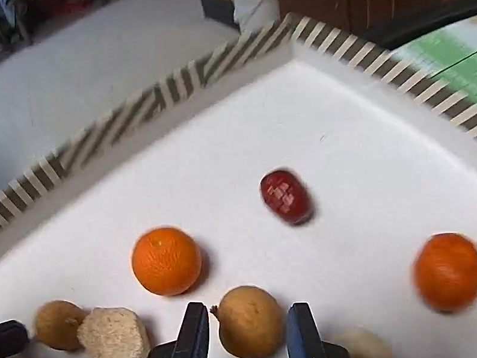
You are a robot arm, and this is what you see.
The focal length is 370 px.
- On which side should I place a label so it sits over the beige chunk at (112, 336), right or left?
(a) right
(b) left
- b
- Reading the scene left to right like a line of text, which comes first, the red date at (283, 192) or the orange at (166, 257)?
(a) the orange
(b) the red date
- a
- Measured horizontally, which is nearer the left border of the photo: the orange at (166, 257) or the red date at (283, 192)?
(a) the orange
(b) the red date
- a
